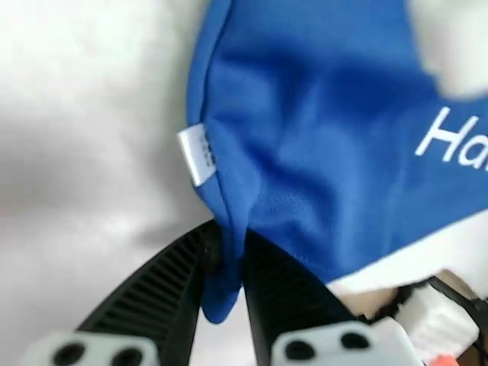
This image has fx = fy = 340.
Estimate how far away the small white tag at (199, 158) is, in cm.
11.1
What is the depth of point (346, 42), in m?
0.103
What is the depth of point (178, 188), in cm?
13.1
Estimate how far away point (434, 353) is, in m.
0.214
